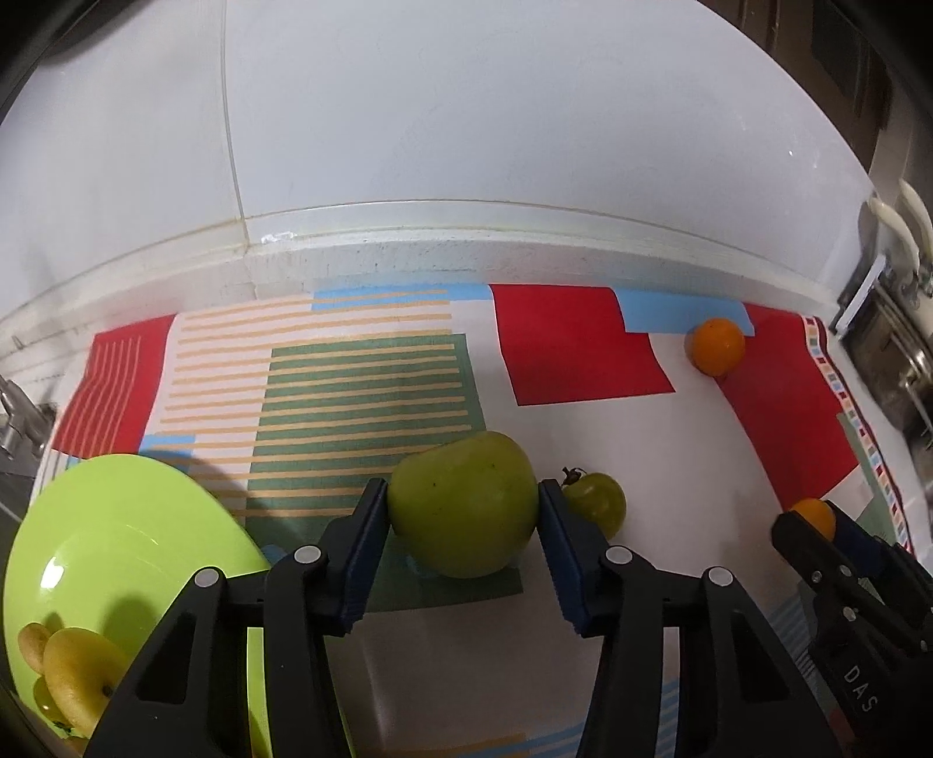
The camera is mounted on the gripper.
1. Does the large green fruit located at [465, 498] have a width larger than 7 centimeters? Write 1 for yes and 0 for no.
0
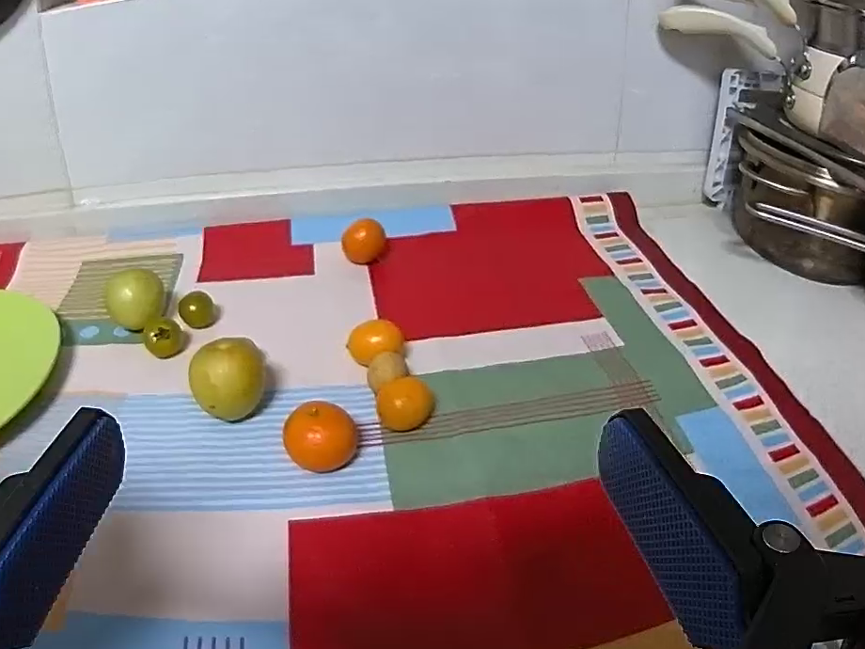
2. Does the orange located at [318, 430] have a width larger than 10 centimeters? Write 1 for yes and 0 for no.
0
